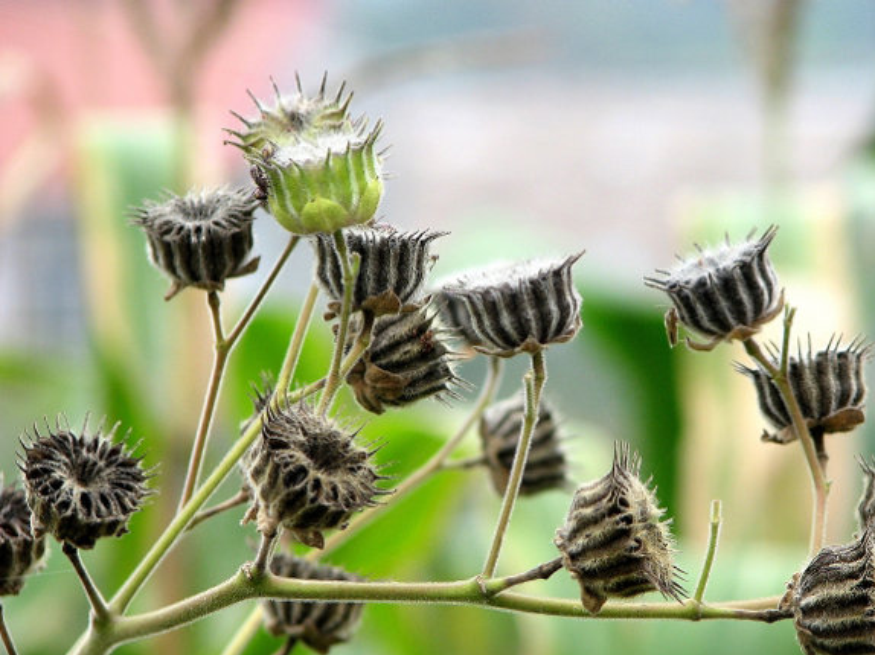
Behind the point at x=869, y=626, at a greater camera distance, sits the point at x=499, y=462, by six centimetres.
The straight-line distance between the point at x=276, y=434 and the dry plant stem located at x=519, y=462 is four centimetres.
Along the camera's viewing axis, the point at x=357, y=159 is twenty-six centimetres out.
By my estimate, the dry plant stem located at x=519, y=462 is twenty-eight centimetres from the camera.
By my estimate, the ribbed seed capsule located at x=618, y=538 is twenty-six centimetres from the camera.
